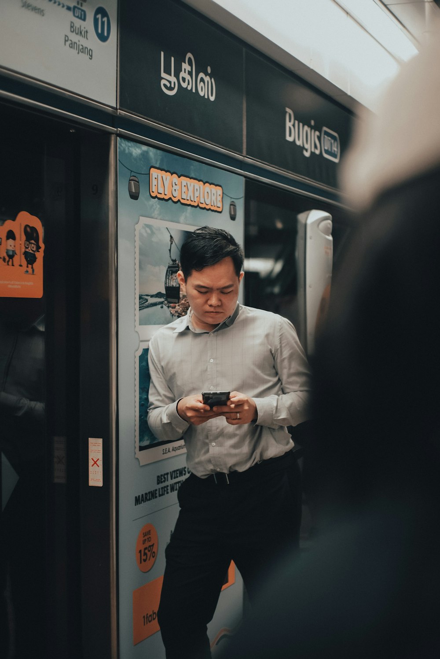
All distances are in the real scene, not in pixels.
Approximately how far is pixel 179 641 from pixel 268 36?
9.27 ft

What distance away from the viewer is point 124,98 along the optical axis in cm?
242

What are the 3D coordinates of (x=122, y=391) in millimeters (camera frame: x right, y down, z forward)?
(-381, 241, 2482)

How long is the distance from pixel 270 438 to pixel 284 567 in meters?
1.65

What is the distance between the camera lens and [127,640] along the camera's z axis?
250cm

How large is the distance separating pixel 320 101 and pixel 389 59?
0.70 metres

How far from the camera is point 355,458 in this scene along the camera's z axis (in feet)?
1.78

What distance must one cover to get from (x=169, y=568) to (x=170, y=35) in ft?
7.04

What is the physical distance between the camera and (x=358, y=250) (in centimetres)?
48

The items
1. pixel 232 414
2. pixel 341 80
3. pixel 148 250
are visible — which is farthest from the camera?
pixel 341 80

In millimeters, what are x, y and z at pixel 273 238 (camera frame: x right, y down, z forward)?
(320, -542, 3801)

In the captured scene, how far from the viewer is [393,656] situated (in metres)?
0.58

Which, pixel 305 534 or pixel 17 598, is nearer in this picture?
pixel 17 598

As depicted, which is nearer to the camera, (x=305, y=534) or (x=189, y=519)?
(x=189, y=519)

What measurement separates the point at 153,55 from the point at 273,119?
114 cm

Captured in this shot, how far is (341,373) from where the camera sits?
51 centimetres

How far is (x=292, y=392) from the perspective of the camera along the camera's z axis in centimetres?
225

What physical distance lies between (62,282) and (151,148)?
66 centimetres

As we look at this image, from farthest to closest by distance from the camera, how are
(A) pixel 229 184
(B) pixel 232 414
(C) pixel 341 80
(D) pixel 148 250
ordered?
1. (C) pixel 341 80
2. (A) pixel 229 184
3. (D) pixel 148 250
4. (B) pixel 232 414

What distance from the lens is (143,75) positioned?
2529 mm

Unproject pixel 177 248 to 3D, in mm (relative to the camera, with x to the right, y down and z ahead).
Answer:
(-187, -360, 2824)

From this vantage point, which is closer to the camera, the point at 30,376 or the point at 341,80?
the point at 30,376

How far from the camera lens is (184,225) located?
2.86m
